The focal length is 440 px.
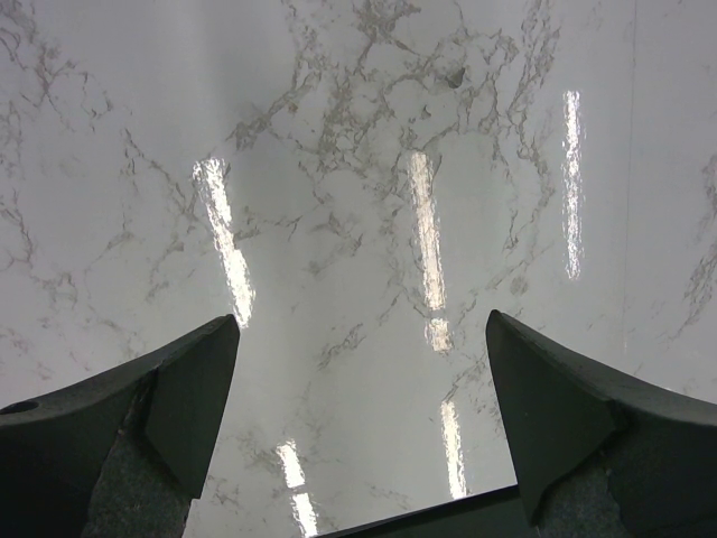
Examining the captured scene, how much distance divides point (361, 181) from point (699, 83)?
21.7 centimetres

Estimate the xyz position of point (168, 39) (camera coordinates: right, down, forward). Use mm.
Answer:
(-97, -114, 214)

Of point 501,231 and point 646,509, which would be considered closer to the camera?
point 646,509

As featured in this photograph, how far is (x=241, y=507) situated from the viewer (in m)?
0.306

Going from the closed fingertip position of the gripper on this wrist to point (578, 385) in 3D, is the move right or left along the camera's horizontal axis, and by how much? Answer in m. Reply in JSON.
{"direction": "right", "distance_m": 0.045}

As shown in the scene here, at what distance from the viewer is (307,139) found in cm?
23.9

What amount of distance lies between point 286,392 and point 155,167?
0.156 metres

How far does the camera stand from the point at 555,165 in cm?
26.7

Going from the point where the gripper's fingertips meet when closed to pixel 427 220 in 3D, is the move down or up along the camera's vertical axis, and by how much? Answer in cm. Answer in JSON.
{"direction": "up", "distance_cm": 4.9}

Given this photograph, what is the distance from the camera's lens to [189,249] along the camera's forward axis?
0.246 meters

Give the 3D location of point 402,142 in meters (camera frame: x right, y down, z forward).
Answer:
(0.021, -0.072, 0.248)

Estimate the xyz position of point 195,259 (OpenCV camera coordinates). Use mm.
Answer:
(-96, -6, 249)

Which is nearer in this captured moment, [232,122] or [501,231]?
[232,122]

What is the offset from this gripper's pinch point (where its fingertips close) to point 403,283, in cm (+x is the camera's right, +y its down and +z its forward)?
(2.6, -1.1, 12.5)

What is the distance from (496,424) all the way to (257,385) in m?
0.175

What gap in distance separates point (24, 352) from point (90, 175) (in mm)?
112

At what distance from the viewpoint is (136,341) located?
0.257m

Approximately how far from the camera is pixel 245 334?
26.7 cm

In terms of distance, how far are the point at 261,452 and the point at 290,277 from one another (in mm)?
126

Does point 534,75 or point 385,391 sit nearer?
point 534,75

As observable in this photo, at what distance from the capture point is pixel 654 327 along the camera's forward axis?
0.318 metres

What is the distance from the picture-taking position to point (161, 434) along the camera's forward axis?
95mm

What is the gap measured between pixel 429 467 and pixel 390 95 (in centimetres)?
25.8

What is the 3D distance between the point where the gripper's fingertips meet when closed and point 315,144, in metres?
0.129

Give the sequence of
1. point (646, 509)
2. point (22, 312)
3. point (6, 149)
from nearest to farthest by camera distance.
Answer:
point (646, 509), point (6, 149), point (22, 312)

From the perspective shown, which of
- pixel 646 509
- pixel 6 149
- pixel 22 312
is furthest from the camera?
pixel 22 312

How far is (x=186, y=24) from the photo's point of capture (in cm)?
21.3
